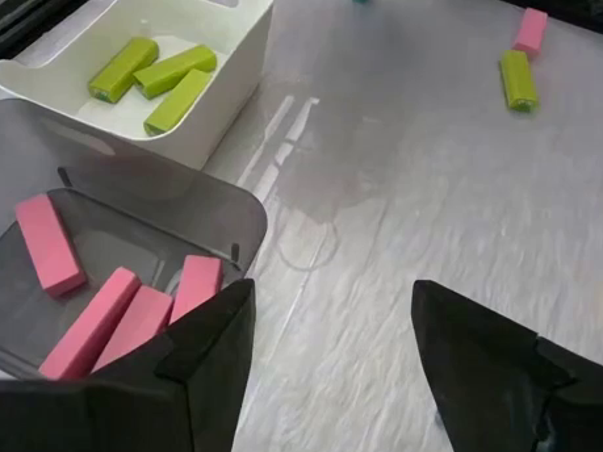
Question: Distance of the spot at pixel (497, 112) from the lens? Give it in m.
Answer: 0.432 meters

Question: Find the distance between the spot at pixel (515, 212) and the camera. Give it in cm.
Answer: 36.9 centimeters

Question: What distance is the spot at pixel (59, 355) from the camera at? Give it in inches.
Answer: 9.3 inches

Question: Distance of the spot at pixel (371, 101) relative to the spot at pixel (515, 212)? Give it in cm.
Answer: 16.6 centimeters

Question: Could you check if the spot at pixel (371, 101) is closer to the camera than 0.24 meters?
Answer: no

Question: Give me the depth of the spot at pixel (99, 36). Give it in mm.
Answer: 355 millimeters

